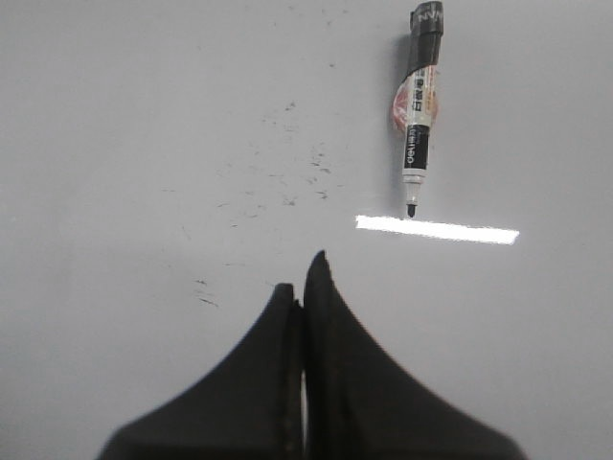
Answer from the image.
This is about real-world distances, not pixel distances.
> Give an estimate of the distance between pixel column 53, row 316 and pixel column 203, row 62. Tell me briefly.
approx 19.8cm
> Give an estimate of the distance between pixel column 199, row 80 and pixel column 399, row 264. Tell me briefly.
approx 18.6cm
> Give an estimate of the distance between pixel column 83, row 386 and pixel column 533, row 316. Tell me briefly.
approx 29.4cm
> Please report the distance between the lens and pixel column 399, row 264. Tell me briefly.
Its depth is about 30.9cm.
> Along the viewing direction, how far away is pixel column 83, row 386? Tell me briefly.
About 30.8cm.
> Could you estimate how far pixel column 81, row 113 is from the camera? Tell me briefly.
33.1cm, roughly.
